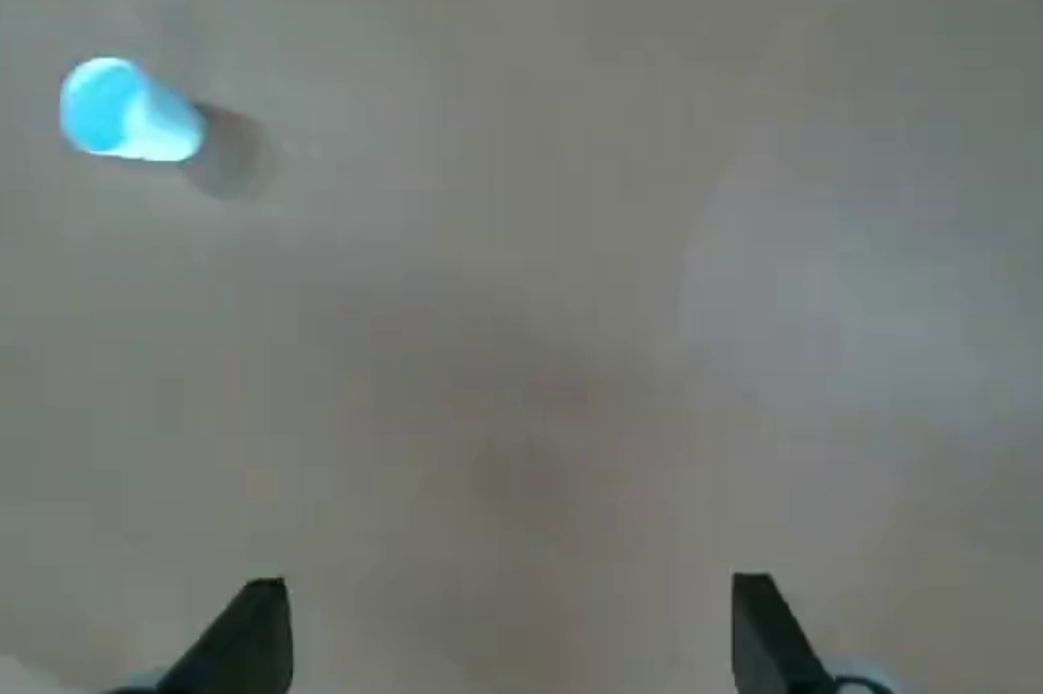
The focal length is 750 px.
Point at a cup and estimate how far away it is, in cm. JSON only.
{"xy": [119, 111], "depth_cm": 63.1}
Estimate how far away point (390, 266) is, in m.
0.631
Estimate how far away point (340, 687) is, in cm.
63.6
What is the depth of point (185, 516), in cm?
66.6
